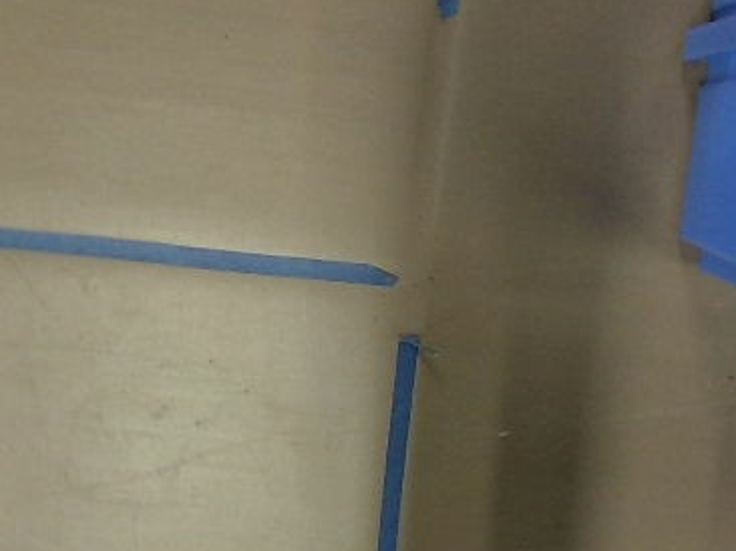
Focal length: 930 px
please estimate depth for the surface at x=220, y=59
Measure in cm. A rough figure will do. 43 centimetres.
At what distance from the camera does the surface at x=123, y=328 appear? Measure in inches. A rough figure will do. 18 inches.
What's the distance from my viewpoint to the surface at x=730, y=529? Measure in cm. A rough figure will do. 46 centimetres.
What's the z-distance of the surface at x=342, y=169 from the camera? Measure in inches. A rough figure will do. 17 inches.
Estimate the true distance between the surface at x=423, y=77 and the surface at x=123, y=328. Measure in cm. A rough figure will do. 19 centimetres.
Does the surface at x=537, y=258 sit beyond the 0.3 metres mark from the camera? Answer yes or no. Yes.
